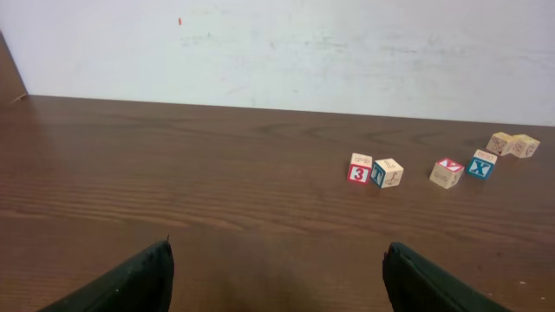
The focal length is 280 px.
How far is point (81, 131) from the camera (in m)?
0.50
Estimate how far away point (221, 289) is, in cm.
26.0
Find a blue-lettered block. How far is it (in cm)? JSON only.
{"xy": [482, 163], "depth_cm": 42.4}
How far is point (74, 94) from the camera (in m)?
0.61
